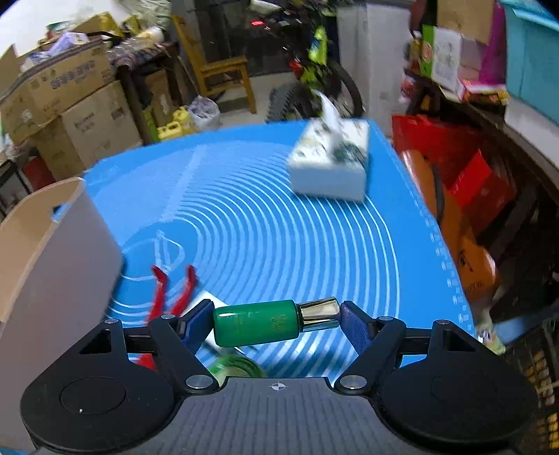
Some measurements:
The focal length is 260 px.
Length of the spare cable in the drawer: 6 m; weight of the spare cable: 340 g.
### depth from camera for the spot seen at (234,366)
17.5 centimetres

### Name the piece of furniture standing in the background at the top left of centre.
A wooden chair.

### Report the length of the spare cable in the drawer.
The spare cable in the drawer is 6 m long.

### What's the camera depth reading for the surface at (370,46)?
91.7 centimetres

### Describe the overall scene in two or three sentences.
A gripper with black jaws holds a shiny green and silver object above a blue table in a cluttered room. A white box with tissue sticking out sits toward the far side of the table, and red and green items lie near the gripper. Cardboard boxes, a wooden chair and a bicycle can be seen in the background.

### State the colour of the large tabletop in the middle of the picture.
Blue.

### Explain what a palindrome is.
A palindrome is a word or phrase that reads the same forwards and backwards, such as "level".

